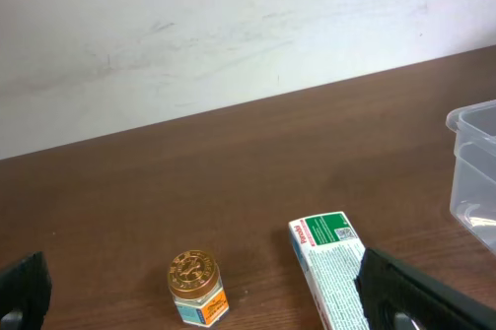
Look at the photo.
[INFO] the gold lid measured width (centimeters): 3.9
[INFO] the gold lid camera distance (centimeters): 24.1
[INFO] the container seen at (485, 123) observed depth (centimeters): 25.8
